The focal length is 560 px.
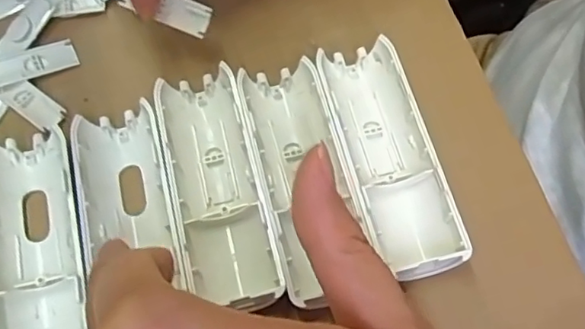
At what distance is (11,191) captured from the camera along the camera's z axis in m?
0.22

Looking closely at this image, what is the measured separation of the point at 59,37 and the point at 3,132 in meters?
0.05

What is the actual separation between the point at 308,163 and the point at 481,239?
5.89 inches

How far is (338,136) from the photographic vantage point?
0.21 m

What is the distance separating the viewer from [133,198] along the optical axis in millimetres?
221

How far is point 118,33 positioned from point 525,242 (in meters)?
0.22

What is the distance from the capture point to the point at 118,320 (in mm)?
114

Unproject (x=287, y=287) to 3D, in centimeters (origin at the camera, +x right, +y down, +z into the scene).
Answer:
(-0.2, 4.2, 19.1)

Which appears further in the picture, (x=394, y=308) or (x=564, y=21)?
(x=564, y=21)

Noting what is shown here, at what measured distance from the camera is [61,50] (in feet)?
0.80

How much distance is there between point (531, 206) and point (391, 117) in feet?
0.33

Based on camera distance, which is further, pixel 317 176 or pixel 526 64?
pixel 526 64

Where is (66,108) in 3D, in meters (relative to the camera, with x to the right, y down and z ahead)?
(-0.095, -0.023, 0.236)

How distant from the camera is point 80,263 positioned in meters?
0.20

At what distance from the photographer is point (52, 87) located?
0.785ft

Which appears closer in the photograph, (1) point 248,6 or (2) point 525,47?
(1) point 248,6

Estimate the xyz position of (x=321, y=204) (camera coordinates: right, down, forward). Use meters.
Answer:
(0.008, 0.011, 0.149)

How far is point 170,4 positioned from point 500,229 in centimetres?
18.4

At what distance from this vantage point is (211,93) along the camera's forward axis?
0.770ft

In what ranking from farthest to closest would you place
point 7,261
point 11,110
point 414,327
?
point 11,110 → point 7,261 → point 414,327

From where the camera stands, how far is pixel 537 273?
0.27 m

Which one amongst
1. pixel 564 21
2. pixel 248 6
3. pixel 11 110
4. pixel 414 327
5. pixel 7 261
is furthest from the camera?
pixel 564 21

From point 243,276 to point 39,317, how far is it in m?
0.07
